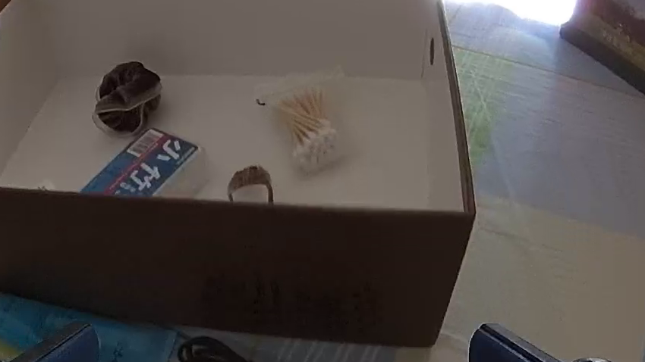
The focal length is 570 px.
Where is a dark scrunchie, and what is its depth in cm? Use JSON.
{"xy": [127, 94], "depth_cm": 42.4}
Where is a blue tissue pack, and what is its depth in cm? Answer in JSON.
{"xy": [146, 165], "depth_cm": 38.0}
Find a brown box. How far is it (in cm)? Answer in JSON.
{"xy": [165, 266], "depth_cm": 27.7}
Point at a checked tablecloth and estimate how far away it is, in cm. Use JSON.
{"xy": [627, 244], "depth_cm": 34.1}
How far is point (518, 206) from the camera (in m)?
0.372
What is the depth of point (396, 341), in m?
0.305
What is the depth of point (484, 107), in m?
0.446
